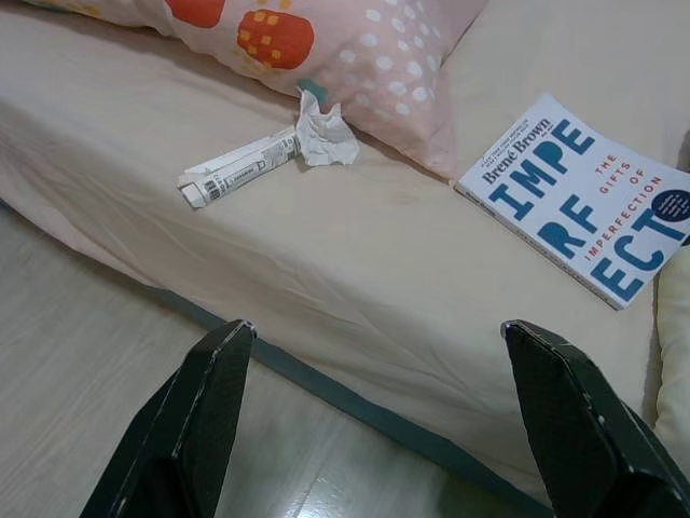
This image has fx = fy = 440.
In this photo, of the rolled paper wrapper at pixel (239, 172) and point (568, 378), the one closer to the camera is point (568, 378).
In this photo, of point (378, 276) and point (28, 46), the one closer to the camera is point (378, 276).
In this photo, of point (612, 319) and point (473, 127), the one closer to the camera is point (612, 319).
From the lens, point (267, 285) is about 437mm away.
